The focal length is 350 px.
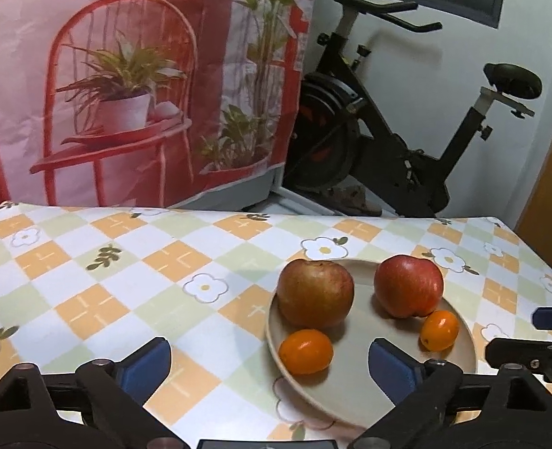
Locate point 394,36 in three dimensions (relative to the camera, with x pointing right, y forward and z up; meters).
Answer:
(0.506, 1.292, 0.813)

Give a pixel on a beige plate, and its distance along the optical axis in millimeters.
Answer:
(350, 356), 279 millimeters

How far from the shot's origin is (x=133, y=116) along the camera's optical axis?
762mm

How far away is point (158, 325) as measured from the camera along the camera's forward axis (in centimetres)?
28.5

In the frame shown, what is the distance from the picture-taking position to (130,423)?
6.1 centimetres

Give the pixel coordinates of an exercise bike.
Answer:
[393, 131]

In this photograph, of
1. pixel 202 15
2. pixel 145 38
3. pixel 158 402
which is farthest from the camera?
pixel 202 15

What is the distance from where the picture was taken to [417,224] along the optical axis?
1.713ft

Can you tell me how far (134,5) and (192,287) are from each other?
0.65 meters

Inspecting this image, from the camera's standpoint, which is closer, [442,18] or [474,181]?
[442,18]

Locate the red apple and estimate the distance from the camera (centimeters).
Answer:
(409, 286), 29.7 centimeters

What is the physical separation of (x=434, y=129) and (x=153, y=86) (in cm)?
110.4

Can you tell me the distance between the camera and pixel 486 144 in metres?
1.24

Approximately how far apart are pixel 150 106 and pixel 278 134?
57.0 centimetres

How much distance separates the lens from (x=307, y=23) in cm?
110.9

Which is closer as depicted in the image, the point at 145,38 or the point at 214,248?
the point at 214,248

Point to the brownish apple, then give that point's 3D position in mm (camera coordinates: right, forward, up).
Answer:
[315,293], at (31, 269, -53)

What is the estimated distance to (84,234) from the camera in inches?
14.91

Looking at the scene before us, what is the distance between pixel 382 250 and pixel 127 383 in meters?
0.39

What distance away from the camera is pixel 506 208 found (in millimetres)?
1252

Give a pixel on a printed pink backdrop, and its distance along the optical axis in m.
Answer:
(125, 84), 0.703 m

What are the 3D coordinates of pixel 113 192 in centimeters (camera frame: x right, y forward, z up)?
(-40.0, 80.6, 8.5)
